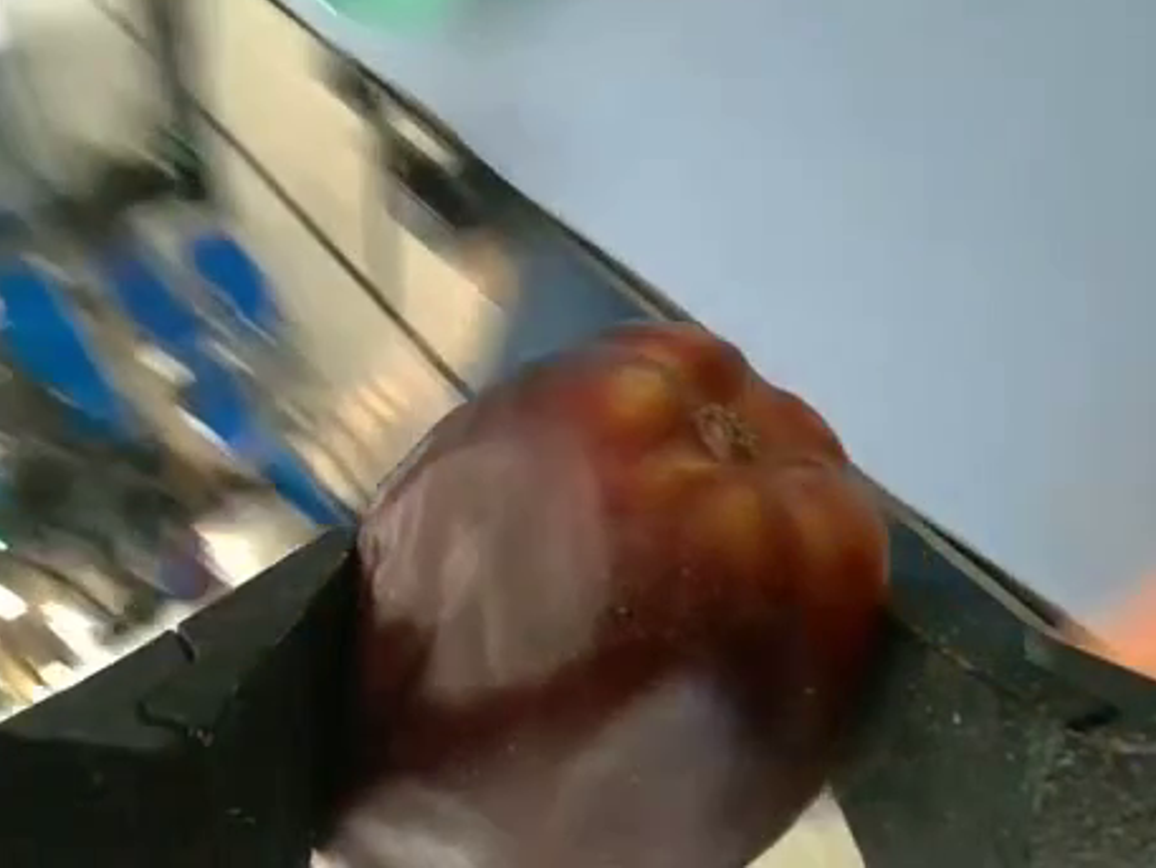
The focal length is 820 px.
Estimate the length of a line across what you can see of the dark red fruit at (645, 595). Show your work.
Physical span ≈ 5.2 cm
Edge pixels: (368, 595), (884, 595)
Apparent span = 884 − 368 = 516 px
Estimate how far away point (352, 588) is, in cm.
9.6
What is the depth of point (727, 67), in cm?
26.6
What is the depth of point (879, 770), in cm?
8.0
